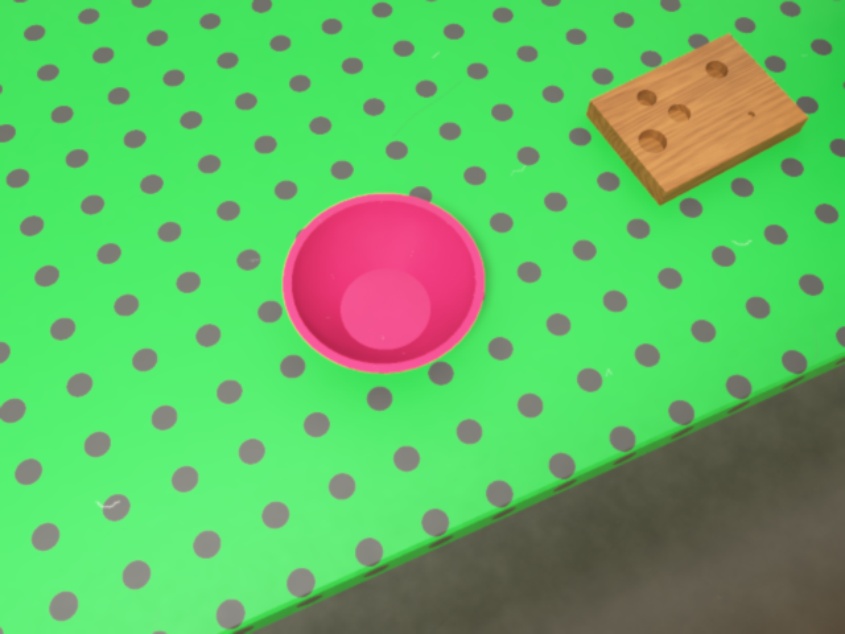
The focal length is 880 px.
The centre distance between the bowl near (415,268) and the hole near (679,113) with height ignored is 22.6 centimeters.
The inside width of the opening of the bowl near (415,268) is 10.0 centimeters.
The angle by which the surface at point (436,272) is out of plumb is 38°.
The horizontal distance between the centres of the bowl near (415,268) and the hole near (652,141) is 19.8 centimeters.
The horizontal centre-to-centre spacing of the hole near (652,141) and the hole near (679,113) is 2.9 centimeters.
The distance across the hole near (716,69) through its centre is 1.5 centimeters.
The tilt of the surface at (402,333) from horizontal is 0°.
